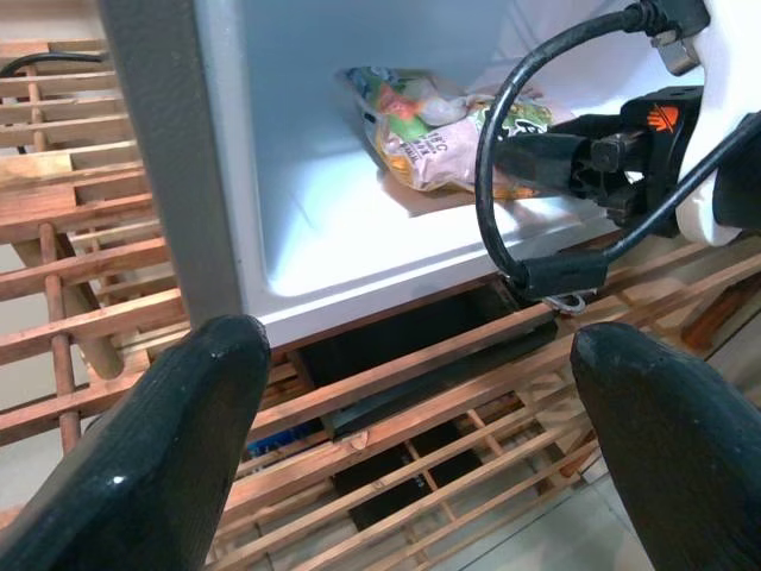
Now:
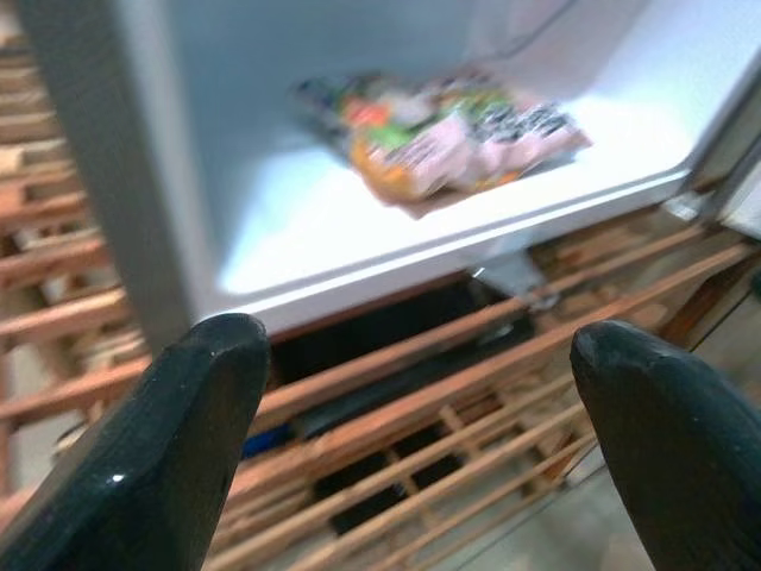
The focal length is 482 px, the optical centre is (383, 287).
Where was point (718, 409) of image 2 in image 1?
on the gripper
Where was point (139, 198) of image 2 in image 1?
[203, 212]
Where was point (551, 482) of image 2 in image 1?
[567, 479]
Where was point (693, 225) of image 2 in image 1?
hidden
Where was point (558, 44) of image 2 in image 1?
[587, 48]
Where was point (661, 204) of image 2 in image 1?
hidden
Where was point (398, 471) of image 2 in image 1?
[423, 466]
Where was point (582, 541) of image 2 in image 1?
[597, 539]
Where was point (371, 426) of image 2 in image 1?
[405, 424]
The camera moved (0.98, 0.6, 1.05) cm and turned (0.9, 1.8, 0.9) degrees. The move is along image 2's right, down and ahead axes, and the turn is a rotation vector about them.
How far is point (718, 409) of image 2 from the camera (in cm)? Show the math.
Match in image 1: it moves with the camera, so can't triangulate
Depth ≈ 6.4 cm
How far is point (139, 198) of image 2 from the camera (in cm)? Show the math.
Match in image 1: (203, 212)
Lens distortion: small
Corrected for the turn = (203, 212) rotated by (-0.9, -1.8, -0.9) degrees = (185, 222)
Disparity in x = 185 - 139 = 46 px
Pixels from centre = 185 - 383 = -198 px
Depth = (focal length * move right - pixels from centre * move ahead) / disparity = (482 * 0.98 - (-198) * 1.05) / 46 = (472.36 - (-207.9)) / 46 = 680.26 / 46 = 14.8 cm
